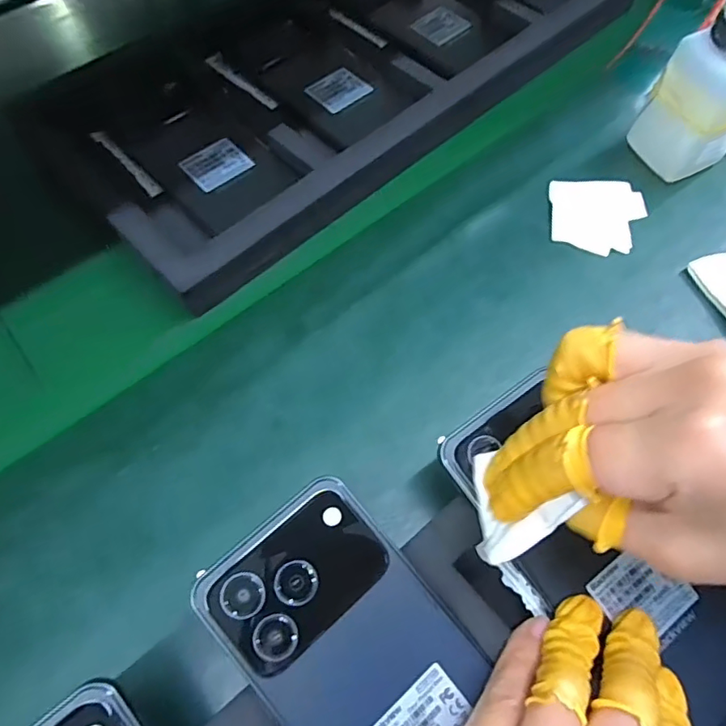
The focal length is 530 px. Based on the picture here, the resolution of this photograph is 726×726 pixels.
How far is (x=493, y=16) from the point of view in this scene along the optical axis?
44.3 cm

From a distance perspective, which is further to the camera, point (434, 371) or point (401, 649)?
point (434, 371)

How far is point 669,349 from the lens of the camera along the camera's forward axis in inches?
7.29

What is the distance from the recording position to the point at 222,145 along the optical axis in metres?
0.379

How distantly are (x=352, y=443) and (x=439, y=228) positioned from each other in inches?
6.30

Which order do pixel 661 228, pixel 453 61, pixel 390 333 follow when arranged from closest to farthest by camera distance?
1. pixel 390 333
2. pixel 661 228
3. pixel 453 61

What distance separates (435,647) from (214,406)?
0.171m

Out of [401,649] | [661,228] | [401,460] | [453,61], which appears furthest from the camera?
[453,61]

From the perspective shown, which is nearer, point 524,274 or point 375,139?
point 524,274

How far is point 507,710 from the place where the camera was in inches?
7.49

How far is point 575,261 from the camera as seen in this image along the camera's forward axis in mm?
349

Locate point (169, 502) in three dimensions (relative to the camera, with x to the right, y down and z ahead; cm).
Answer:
(-10.1, 7.3, 27.9)

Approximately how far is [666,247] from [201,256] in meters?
0.303

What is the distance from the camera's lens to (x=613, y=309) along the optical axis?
0.335 m

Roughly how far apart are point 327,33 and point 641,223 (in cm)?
29.1

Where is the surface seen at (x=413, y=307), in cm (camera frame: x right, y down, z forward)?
(3.1, -3.5, 33.1)

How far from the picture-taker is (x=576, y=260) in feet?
1.143

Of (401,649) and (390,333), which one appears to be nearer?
(401,649)

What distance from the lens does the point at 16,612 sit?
0.253m

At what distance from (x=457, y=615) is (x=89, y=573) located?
7.06 inches

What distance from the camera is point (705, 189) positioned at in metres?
0.378

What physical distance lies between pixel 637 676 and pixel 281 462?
184 millimetres

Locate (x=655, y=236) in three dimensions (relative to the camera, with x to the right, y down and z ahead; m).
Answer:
(0.197, -0.085, 0.358)
